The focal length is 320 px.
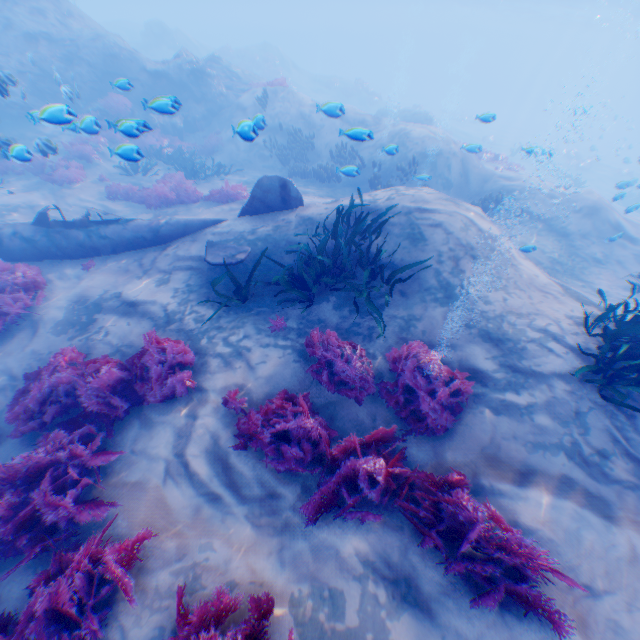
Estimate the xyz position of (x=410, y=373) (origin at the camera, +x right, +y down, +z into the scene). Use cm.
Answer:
(139, 82, 491)

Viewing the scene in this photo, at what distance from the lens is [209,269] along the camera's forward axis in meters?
7.30

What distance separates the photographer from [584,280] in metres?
10.4

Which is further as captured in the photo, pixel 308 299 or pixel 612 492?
pixel 308 299

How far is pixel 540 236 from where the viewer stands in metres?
11.8

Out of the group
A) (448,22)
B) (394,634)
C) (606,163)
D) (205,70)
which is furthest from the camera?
(448,22)

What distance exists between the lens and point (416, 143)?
14.0m

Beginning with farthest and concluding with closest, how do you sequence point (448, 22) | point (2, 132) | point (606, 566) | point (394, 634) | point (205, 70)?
1. point (448, 22)
2. point (205, 70)
3. point (2, 132)
4. point (606, 566)
5. point (394, 634)

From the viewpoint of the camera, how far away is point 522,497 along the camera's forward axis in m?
4.04

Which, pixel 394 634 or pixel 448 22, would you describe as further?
pixel 448 22

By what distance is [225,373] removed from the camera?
5293 millimetres

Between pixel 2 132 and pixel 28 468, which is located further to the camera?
pixel 2 132

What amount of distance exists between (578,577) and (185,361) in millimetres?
5724

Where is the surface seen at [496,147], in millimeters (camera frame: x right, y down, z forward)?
(18150, -17739, 32906)

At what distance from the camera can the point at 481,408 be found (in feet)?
15.8

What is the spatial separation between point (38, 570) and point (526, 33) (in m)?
109

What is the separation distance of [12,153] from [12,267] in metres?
2.79

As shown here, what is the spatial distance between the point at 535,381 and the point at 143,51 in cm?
4322

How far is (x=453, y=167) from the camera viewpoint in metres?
13.6

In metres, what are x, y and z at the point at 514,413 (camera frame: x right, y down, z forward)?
(2.85, 1.37, 4.68)

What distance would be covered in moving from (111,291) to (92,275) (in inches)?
51.2

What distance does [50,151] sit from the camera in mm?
9211

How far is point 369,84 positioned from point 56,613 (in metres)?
80.0
